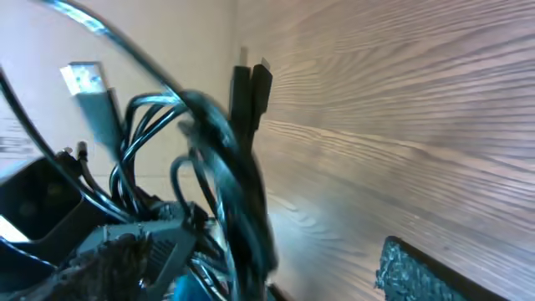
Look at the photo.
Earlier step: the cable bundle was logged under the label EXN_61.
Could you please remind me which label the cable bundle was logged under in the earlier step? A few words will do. Label EXN_61
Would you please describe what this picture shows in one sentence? A bundle of black cables, one with a silver USB plug, is seen close up beside a brown wood-grain surface.
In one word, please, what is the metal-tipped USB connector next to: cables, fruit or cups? Cables
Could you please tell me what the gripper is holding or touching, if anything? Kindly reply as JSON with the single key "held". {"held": "black cables"}
Operator question: how far should I jog the arm left/right and up/down to center on the silver flat plug at (x=88, y=80)? A rough figure will do. Don't use digits. Left seven centimetres, up five centimetres
